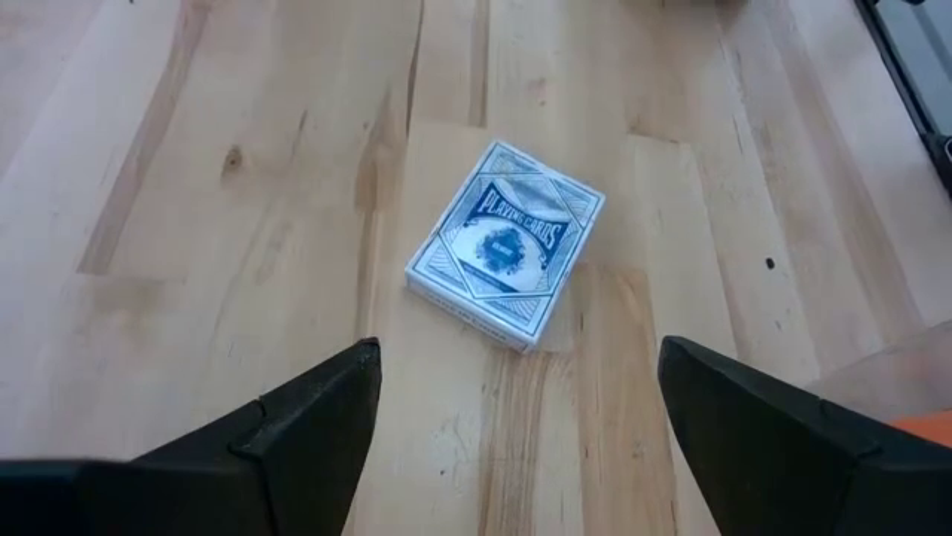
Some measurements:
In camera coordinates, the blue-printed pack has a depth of 21.9 cm.
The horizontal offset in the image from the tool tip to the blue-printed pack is 0.6 cm to the left.
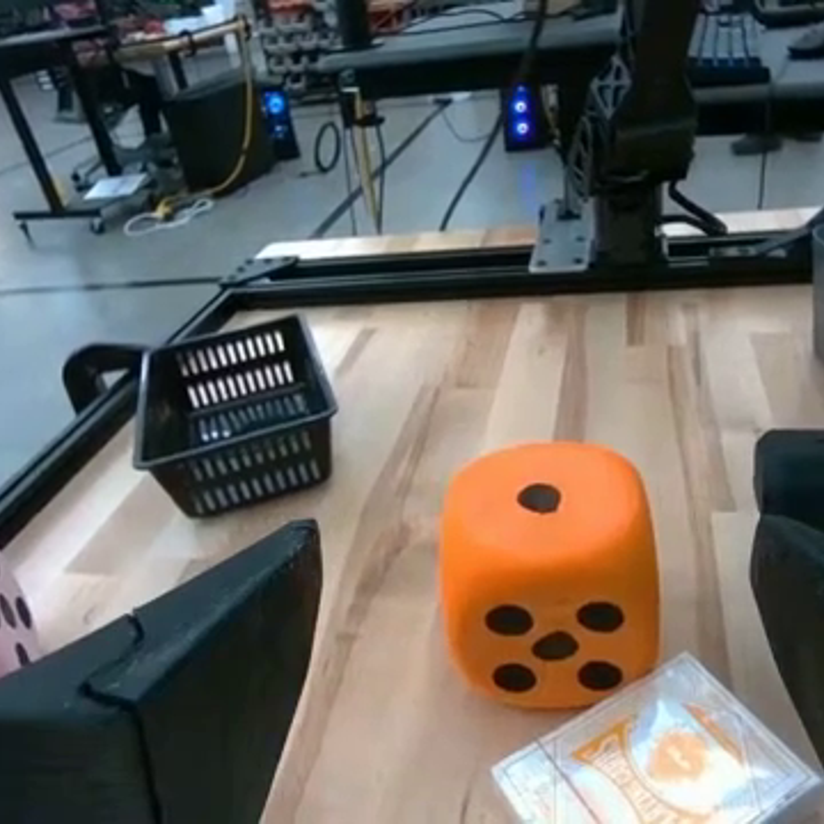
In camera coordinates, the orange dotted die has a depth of 26.0 cm.
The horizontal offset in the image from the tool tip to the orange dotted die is 1.6 cm to the right.
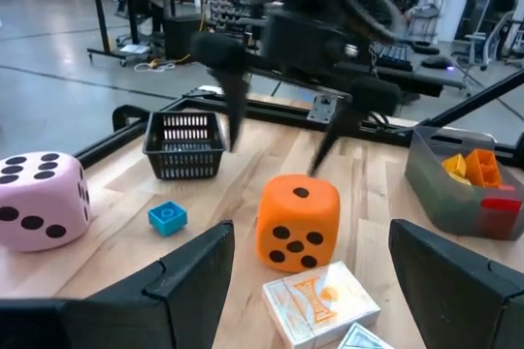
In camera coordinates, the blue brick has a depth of 36.6 cm.
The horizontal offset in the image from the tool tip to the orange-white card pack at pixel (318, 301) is 1.9 cm to the right.
